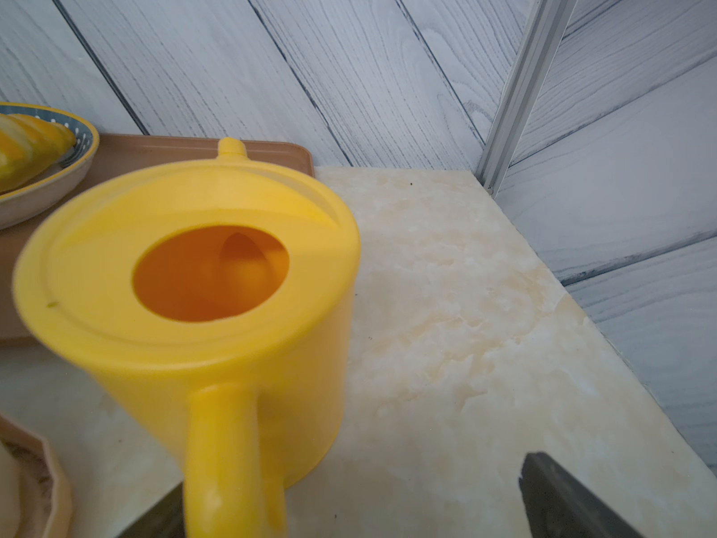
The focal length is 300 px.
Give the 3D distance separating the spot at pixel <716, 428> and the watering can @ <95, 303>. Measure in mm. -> 362
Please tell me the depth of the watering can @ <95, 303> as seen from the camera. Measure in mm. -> 76
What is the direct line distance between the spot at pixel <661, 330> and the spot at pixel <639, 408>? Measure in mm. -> 91
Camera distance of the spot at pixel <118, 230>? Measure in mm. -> 97
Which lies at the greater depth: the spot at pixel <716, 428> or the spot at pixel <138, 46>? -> spot at pixel <138, 46>
